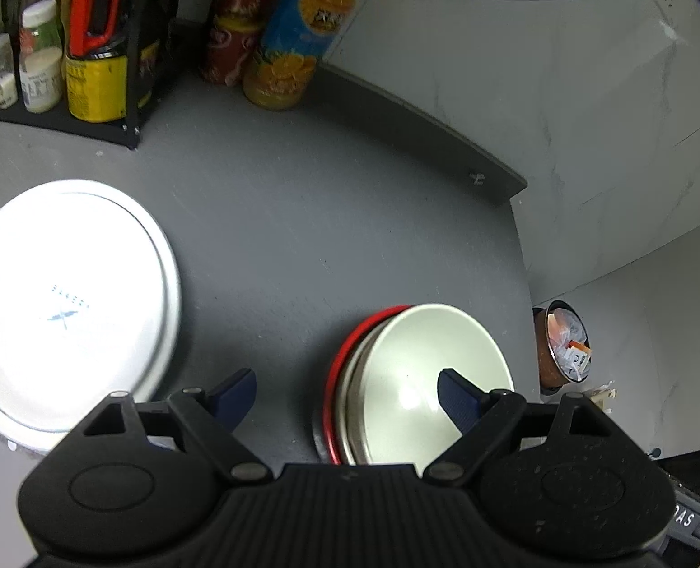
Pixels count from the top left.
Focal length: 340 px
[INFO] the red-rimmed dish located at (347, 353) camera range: 21.2 centimetres
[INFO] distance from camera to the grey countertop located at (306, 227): 33.8 centimetres
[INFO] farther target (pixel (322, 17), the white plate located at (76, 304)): pixel (322, 17)
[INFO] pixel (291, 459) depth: 24.7 centimetres
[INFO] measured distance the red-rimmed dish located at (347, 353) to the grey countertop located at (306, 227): 16.7 centimetres
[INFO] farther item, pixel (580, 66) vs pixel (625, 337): pixel (625, 337)
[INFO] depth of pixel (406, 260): 38.6 centimetres
